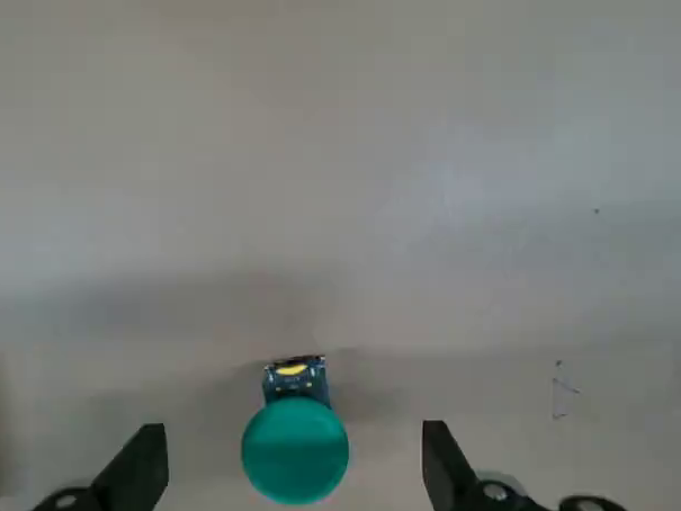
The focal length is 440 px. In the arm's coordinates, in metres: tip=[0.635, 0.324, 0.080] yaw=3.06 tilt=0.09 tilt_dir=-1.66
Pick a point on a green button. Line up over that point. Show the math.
Green button: at (295, 446)
Where the gripper would land: (298, 422)
Offset right in the image ≈ 0.000 m
Offset up in the image ≈ -0.008 m
Image right, in the arm's axes = (cos(yaw), sin(yaw)) = (cos(3.06), sin(3.06)) = (-0.997, 0.082)
Image up, in the arm's axes = (-sin(yaw), cos(yaw)) = (-0.082, -0.997)
Move = offset right * image right + offset up * image up = 0.000 * (-0.997, 0.082) + (-0.008) * (-0.082, -0.997) = (0.001, 0.008) m
Target = tip + move = (0.635, 0.324) + (0.001, 0.008) = (0.636, 0.332) m
Distance to move = sqrt(0.001^2 + 0.008^2) = 0.008 m
Lined up before moving (within 0.02 m)? 0.008 < 0.02, so yes
